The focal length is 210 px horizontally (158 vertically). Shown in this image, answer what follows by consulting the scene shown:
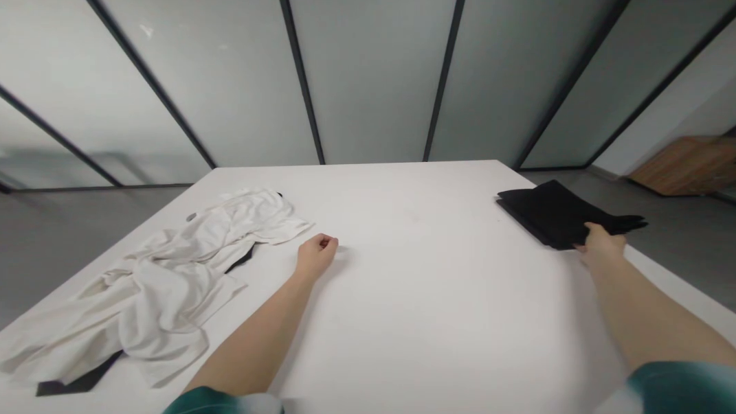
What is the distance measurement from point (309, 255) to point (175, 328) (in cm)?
23.9

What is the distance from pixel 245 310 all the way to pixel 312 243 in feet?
0.64

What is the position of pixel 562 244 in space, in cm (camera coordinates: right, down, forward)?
(45.9, 12.0, 48.4)

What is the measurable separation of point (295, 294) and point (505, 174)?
883 millimetres

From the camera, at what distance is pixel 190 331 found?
0.32 m

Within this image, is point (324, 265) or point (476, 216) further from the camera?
point (476, 216)

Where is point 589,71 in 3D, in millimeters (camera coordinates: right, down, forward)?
(1639, -1319, 1655)

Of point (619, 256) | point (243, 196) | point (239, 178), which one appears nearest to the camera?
point (619, 256)

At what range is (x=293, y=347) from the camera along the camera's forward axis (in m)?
0.30

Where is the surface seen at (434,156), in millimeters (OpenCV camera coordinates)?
(643, -636, 2114)

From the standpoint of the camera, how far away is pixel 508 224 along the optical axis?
0.55m

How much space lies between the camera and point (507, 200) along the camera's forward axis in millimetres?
642

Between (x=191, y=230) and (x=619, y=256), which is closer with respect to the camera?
(x=619, y=256)

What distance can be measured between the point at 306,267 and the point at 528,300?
1.351 ft

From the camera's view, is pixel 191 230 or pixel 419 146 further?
pixel 419 146

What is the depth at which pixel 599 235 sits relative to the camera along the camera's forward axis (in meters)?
0.41

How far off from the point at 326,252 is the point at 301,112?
180.3 cm

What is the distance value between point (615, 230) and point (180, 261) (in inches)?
36.03

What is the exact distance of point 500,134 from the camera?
1.91 m

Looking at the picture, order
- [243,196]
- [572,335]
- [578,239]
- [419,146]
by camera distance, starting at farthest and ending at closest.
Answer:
[419,146] > [243,196] > [578,239] > [572,335]

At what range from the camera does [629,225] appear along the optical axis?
1.466ft

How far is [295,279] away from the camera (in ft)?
1.18

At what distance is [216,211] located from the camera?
55.4 cm
